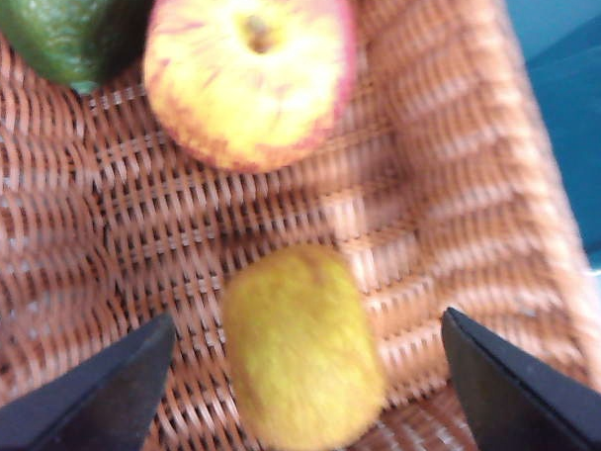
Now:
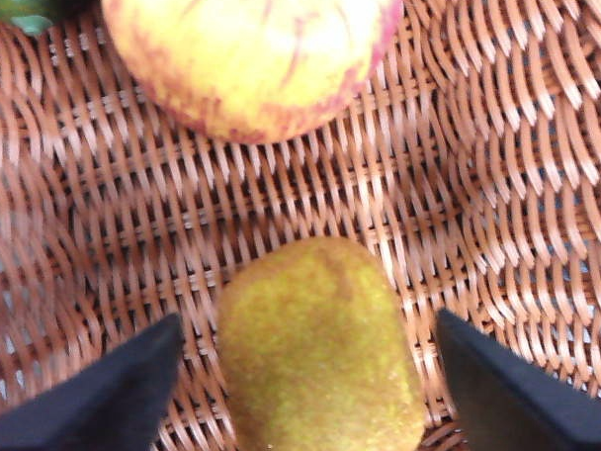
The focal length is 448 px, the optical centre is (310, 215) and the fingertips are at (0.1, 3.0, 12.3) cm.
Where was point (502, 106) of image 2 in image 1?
[442, 143]
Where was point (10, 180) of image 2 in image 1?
[61, 203]
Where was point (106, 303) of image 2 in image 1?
[131, 302]
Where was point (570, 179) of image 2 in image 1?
[494, 199]
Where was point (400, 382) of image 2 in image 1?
[364, 351]
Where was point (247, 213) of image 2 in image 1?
[245, 229]
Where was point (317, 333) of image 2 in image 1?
[299, 311]
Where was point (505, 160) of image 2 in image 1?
[447, 185]
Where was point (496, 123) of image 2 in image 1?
[439, 156]
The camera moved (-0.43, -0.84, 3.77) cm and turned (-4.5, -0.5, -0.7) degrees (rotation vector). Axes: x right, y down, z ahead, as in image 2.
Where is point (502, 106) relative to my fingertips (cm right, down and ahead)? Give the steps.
Same point in image 1: (442, 143)
Lens distortion: small
Without the rotation = (442, 143) rotated by (4.5, 0.5, 0.7) degrees = (449, 108)
Disparity in x = 449 - 502 = -53 px
Pixels from centre = 449 - 310 = 139 px
Depth = (focal length * move right - pixels from centre * move ahead) / disparity = (448 * (-0.43) - 139 * 3.77) / (-53) = (-192.64 - 524.03) / (-53) = -716.67 / (-53) = 13.5 cm
Right of the camera = (x - centre x) * depth / focal length = (502 - 310) * 13.5 / 448 = 5.8 cm
Down from the camera = (y - centre y) * depth / focal length = (106 - 215) * 13.5 / 448 = -3.3 cm
Offset = (right, down, depth) - fingertips = (5.8, -3.3, 13.5) - (0.1, 3.0, 12.3) = (5.7, -6.3, 1.2) cm
Between the fingers? no
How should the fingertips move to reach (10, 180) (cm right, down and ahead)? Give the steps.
Same point in image 1: (61, 203)
Lens distortion: small
Without the rotation = (61, 203) rotated by (4.5, 0.5, 0.7) degrees = (65, 165)
Disparity in x = 65 - 10 = 55 px
Pixels from centre = 65 - 310 = -245 px
Depth = (focal length * move right - pixels from centre * move ahead) / disparity = (448 * (-0.43) - (-245) * 3.77) / 55 = (-192.64 - (-923.65)) / 55 = 731.01 / 55 = 13.3 cm
Right of the camera = (x - centre x) * depth / focal length = (10 - 310) * 13.3 / 448 = -8.9 cm
Down from the camera = (y - centre y) * depth / focal length = (180 - 215) * 13.3 / 448 = -1.0 cm
Offset = (right, down, depth) - fingertips = (-8.9, -1.0, 13.3) - (0.1, 3.0, 12.3) = (-9.0, -4.0, 1.0) cm
Between the fingers? no
